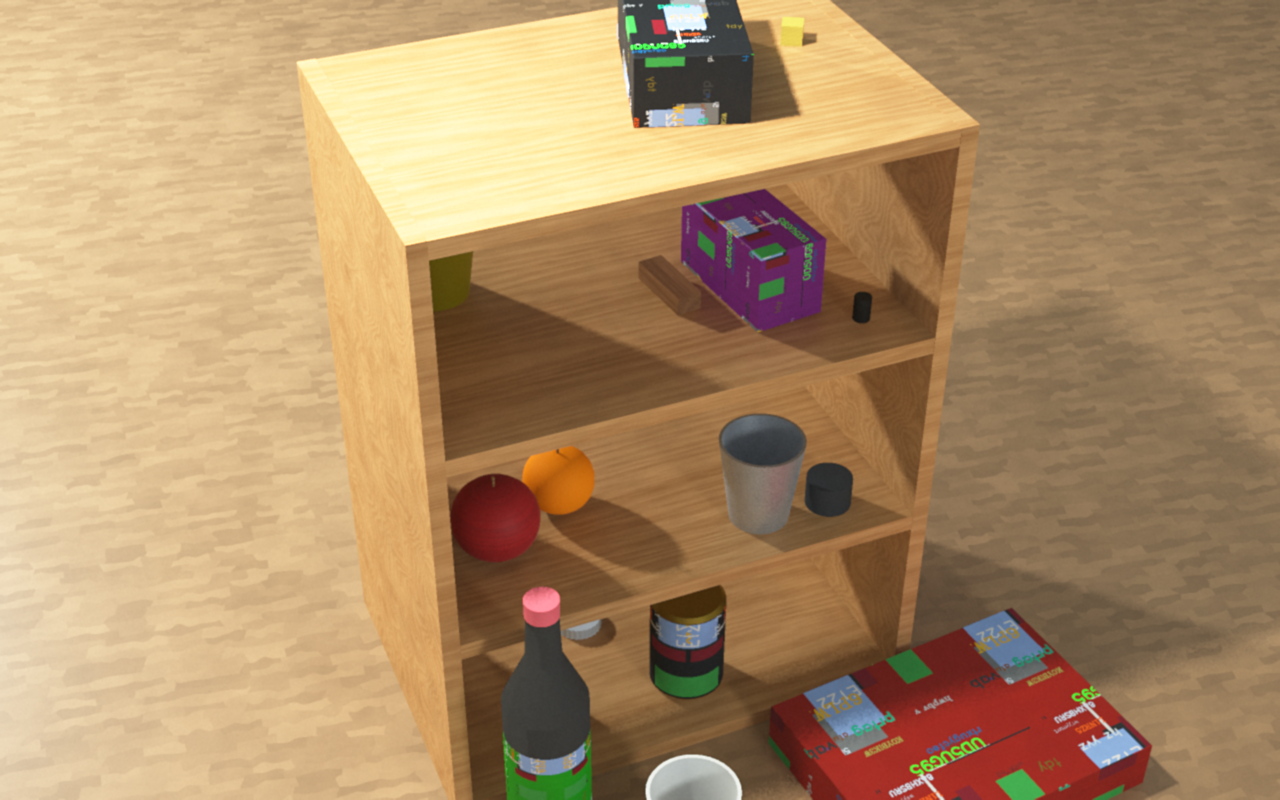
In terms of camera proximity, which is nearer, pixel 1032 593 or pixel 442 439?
pixel 442 439

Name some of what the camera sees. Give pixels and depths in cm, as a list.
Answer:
- box (961,725): 165.0 cm
- cap (828,489): 162.1 cm

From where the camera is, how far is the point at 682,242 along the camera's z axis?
159.7cm

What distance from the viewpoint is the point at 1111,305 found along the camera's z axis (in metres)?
2.318

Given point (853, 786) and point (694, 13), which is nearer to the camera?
point (694, 13)

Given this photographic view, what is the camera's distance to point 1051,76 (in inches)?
112.41

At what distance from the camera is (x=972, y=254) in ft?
7.933

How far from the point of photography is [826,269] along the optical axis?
5.260ft

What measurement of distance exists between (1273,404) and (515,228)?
48.50 inches

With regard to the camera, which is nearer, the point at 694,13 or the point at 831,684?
the point at 694,13

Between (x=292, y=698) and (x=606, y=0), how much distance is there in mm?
1698

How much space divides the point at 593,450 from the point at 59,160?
1291mm

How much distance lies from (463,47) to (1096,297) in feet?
3.721

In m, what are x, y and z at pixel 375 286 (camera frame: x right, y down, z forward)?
(-0.210, -0.090, 1.390)

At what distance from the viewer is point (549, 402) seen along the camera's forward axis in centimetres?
144.0

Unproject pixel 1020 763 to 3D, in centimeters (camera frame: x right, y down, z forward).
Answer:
(35.1, 33.5, 161.3)

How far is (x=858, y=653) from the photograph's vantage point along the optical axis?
1.778 metres

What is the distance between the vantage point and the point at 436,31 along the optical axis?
9.789 feet
